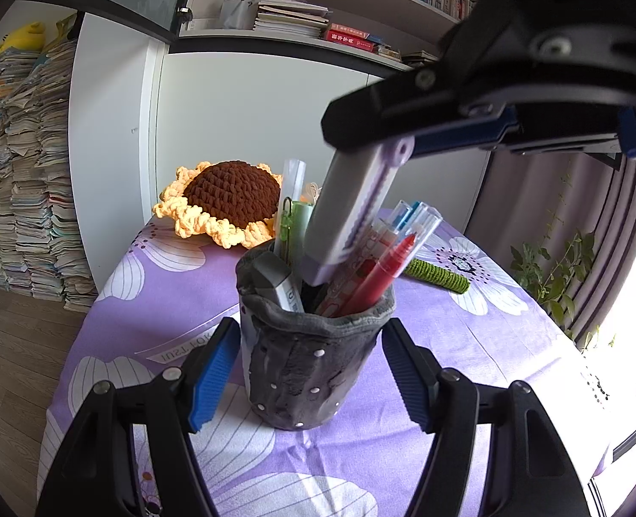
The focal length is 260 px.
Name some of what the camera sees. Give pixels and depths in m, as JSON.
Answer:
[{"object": "pens", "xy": [380, 271], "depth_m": 0.099}, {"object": "grey pen pouch", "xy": [312, 360], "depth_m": 0.097}]

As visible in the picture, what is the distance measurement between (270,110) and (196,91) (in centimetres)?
19.3

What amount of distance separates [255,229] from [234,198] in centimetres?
4.3

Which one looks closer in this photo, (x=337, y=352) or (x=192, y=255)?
(x=337, y=352)

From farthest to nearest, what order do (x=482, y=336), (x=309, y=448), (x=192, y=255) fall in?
1. (x=192, y=255)
2. (x=482, y=336)
3. (x=309, y=448)

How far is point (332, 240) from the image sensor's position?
93 millimetres

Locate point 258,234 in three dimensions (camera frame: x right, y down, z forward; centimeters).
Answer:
(-6.6, -2.7, 28.2)

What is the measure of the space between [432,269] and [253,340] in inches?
10.43

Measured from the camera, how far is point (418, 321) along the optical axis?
249 millimetres

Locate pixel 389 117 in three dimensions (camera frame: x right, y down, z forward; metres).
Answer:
(0.019, -0.037, 0.060)

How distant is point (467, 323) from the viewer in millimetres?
256

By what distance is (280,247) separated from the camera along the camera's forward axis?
0.112 meters

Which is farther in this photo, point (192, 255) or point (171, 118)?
point (171, 118)

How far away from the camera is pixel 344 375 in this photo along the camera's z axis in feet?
0.359

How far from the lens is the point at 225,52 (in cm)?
45.3

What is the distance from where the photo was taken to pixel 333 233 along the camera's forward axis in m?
0.092

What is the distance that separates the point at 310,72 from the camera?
517 millimetres

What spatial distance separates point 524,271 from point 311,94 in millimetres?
698
